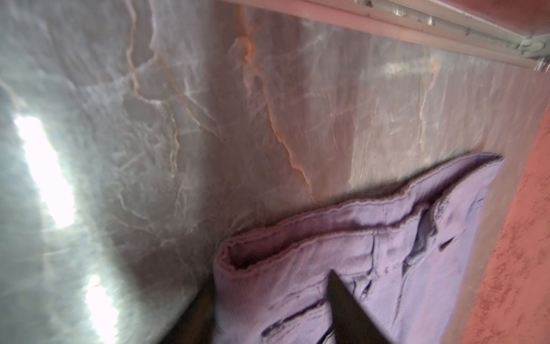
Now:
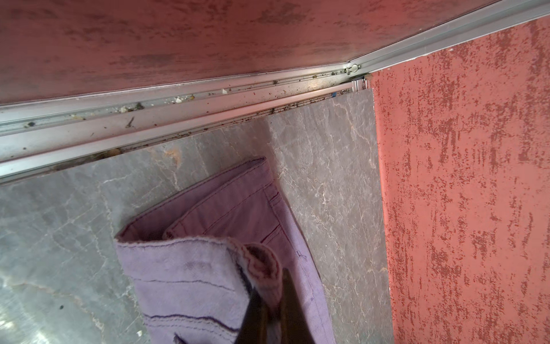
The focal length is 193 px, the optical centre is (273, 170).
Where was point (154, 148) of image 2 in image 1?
[427, 50]
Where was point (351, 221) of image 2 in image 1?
[484, 228]
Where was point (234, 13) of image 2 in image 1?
out of view
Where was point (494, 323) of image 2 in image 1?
out of view
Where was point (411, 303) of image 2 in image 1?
[495, 338]
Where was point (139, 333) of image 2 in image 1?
hidden
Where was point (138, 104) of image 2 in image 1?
[370, 1]
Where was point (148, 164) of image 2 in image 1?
[416, 69]
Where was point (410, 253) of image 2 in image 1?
[518, 285]
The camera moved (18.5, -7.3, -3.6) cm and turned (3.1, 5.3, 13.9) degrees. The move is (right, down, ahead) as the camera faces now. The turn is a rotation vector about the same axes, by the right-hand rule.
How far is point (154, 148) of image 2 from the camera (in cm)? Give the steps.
Same point in image 1: (427, 50)
Lens distortion: small, but non-square pixels can throw off triangulation
Depth by eye: about 18.2 cm
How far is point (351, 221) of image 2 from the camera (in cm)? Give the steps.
Same point in image 1: (484, 228)
Lens distortion: small
Without the rotation = (484, 228) rotated by (-3.1, -5.3, -13.9) degrees = (458, 187)
Disparity in x = 458 - 351 = 107 px
Pixels from centre = 458 - 273 = 185 px
Depth = (focal length * move right - pixels from centre * move ahead) / disparity = (193 * 18.5 - 185 * (-3.6)) / 107 = (3570.5 - (-666)) / 107 = 4236.5 / 107 = 39.6 cm
